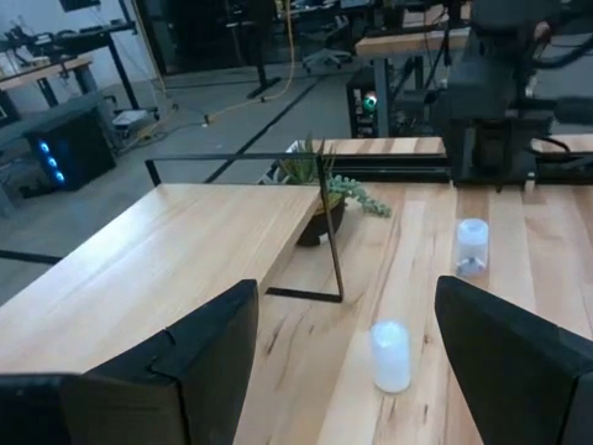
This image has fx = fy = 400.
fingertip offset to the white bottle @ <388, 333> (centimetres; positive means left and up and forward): (-6, -14, +19)
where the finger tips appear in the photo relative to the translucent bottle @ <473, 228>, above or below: below
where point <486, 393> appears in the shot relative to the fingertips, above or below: below
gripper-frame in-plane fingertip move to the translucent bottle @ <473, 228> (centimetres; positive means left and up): (-17, -10)
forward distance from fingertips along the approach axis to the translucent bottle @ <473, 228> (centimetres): 32
